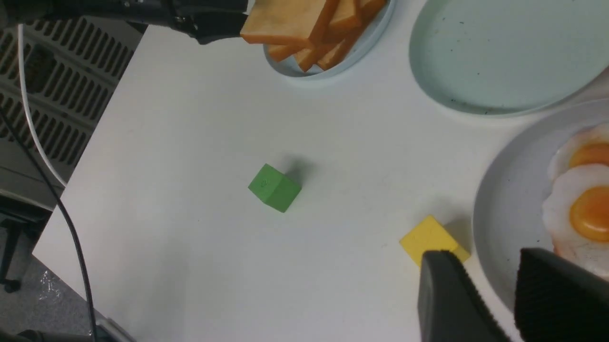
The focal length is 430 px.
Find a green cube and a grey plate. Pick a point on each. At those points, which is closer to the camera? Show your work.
Green cube: at (273, 188), depth ≈ 44.4 cm
Grey plate: at (515, 188), depth ≈ 34.7 cm
Comparison: 34.7 < 44.4
Answer: grey plate
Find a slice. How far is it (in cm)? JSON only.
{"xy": [286, 22], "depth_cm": 48.7}
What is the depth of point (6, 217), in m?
2.005
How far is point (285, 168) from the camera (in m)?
0.494
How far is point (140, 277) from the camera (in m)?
0.559
